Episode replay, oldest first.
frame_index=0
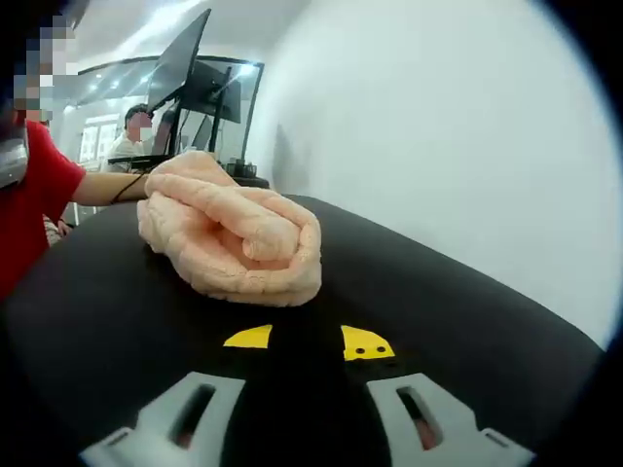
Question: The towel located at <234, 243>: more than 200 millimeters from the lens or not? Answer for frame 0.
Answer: no

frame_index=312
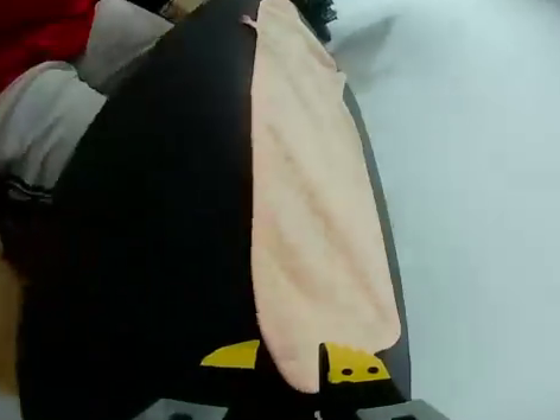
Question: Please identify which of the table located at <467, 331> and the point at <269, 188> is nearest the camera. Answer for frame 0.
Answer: the table located at <467, 331>

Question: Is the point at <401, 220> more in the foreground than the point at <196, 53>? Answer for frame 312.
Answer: no

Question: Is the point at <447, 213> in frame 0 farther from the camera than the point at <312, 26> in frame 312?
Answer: no

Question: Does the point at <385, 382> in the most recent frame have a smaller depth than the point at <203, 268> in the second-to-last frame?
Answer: yes

